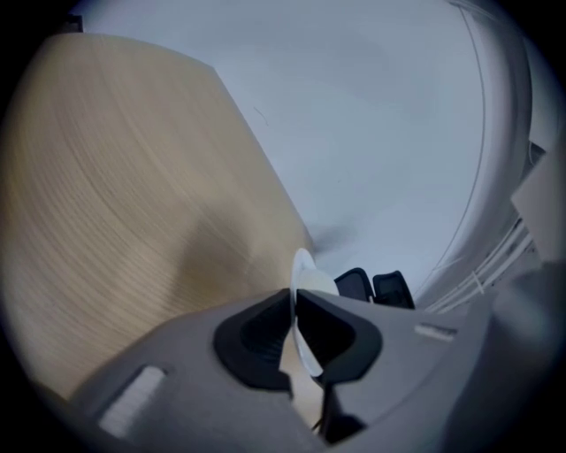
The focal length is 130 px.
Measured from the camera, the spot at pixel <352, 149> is 18.9 inches away.
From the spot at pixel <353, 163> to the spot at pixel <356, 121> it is 6.8 inches.
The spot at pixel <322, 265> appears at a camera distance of 40.1 inches.
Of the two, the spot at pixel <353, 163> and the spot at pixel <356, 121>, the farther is the spot at pixel <353, 163>.
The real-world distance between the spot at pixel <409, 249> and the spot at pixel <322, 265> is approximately 31.6 inches.
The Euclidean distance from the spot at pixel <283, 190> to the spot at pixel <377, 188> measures 18.6 inches.
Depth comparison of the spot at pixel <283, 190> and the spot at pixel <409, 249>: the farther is the spot at pixel <409, 249>.
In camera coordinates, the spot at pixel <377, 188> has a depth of 23.1 inches.
